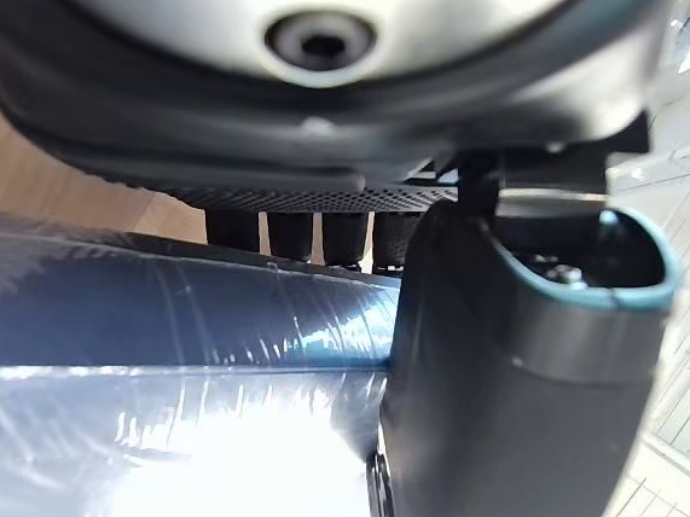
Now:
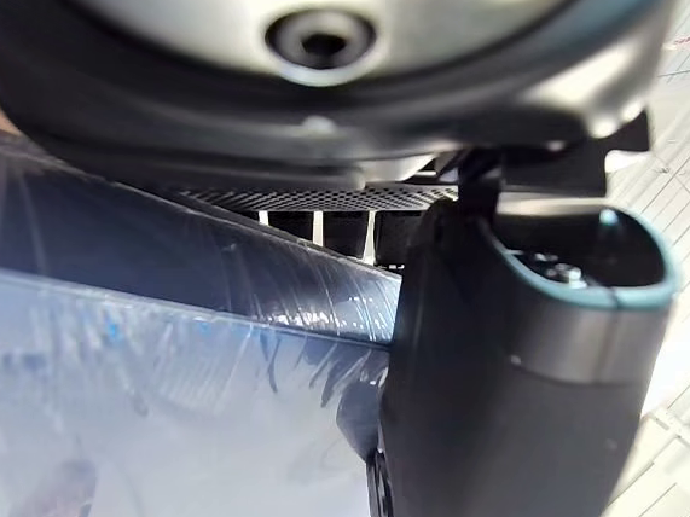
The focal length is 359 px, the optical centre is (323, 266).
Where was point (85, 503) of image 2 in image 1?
out of view
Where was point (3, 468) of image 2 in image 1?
out of view
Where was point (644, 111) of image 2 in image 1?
on the gripper
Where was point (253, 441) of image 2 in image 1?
out of view
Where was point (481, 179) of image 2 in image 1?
on the gripper
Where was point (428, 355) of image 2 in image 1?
on the gripper
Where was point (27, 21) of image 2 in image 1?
on the gripper
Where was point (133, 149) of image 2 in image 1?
on the gripper
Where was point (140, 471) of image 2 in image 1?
out of view
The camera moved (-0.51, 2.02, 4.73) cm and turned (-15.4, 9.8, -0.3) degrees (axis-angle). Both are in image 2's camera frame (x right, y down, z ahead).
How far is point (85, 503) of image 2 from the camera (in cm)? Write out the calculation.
In image 1: out of view, so can't triangulate
Estimated depth: about 7.1 cm
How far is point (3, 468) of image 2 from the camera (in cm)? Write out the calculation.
In image 1: out of view, so can't triangulate
Estimated depth: about 6.0 cm
